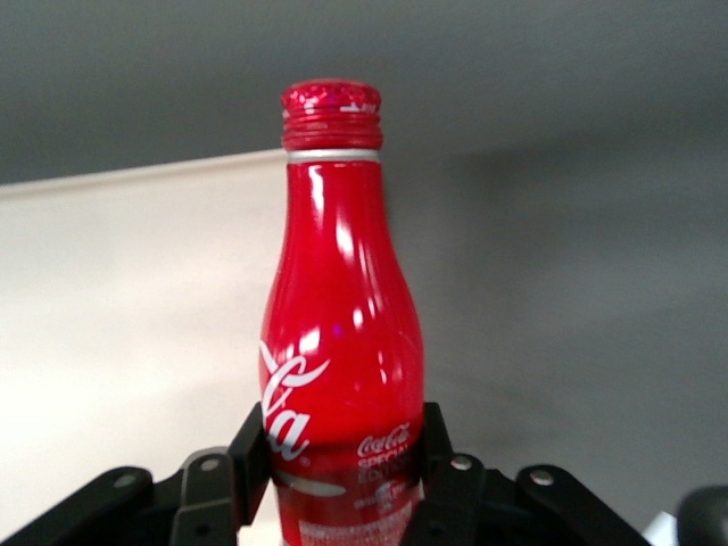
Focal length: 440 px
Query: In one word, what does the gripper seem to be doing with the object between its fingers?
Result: Grasping
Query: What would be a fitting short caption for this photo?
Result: Red Coca-Cola bottle between black gripper fingers
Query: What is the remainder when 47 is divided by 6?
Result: Five
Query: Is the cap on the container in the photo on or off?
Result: The cap is on.
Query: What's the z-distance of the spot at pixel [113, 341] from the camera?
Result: 26.6 cm
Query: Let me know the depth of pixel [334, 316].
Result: 11.5 cm
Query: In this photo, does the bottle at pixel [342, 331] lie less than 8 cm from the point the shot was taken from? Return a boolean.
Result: false
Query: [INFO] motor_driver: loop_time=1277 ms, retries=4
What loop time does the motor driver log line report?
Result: The log line reports a loop time of 1277 ms.
